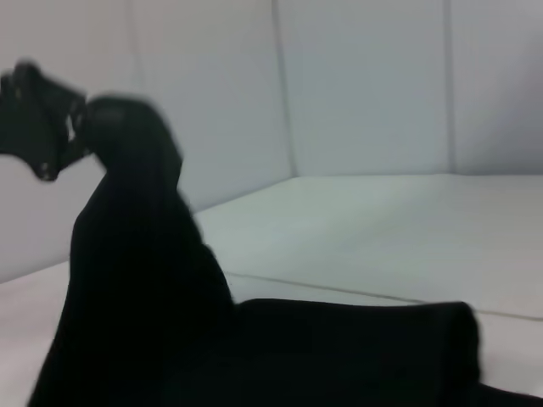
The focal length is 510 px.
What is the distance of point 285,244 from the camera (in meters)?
0.750

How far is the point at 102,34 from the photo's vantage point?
34.84 inches

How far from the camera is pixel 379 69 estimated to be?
107.4cm

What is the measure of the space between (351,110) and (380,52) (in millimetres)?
140

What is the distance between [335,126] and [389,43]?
0.717 feet

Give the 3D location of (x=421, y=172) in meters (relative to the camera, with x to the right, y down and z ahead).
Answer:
(0.303, -0.068, 1.080)

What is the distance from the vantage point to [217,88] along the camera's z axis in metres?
1.086

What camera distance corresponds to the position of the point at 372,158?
1.143 metres

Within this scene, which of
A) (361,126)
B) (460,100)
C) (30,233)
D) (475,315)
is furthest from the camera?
(361,126)

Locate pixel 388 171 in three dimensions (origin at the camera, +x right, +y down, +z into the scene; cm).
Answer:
(24.5, -7.3, 112.8)

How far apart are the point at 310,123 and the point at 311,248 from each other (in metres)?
0.569

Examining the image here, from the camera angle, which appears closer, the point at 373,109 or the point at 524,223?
the point at 524,223

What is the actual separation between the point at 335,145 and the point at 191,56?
0.382m

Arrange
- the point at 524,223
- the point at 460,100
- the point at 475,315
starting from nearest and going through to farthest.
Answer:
the point at 475,315 → the point at 524,223 → the point at 460,100

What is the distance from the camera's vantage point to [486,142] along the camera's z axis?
38.58 inches

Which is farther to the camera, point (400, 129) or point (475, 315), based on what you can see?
point (400, 129)

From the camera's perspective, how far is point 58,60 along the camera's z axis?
832 millimetres

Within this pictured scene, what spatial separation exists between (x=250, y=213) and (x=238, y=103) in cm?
28.2

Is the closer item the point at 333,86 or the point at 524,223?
the point at 524,223

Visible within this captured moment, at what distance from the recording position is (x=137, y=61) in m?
0.939

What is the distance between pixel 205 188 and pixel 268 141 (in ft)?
0.719

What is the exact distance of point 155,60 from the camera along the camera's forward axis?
0.969m

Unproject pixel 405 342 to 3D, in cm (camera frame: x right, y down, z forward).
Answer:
(9.7, 10.4, 39.0)
